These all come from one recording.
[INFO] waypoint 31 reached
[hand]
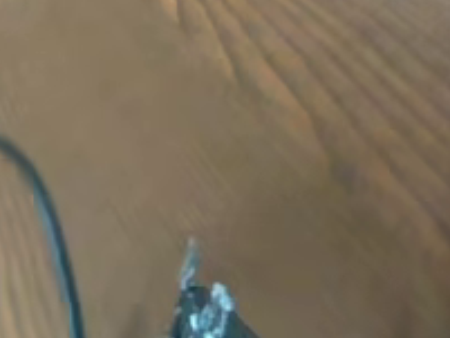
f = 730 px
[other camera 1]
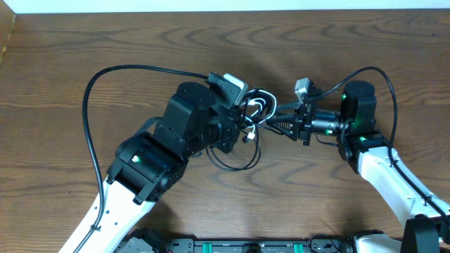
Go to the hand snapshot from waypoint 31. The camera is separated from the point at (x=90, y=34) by fifty centimetres.
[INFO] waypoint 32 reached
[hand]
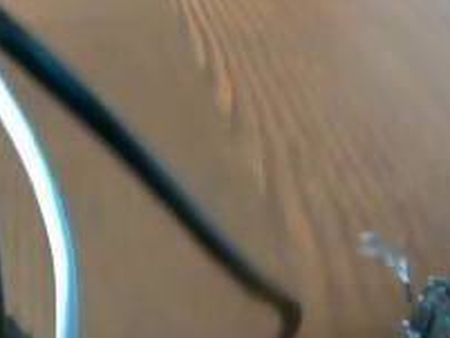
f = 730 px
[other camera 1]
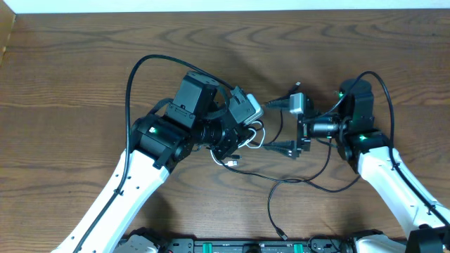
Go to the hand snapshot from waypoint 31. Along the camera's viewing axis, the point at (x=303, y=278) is thirty-three centimetres out.
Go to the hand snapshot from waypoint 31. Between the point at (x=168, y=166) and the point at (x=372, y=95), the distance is eleven centimetres.
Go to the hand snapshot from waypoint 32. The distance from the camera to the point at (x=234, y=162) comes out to forty-six centimetres.
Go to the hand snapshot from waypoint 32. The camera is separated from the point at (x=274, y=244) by forty-two centimetres.
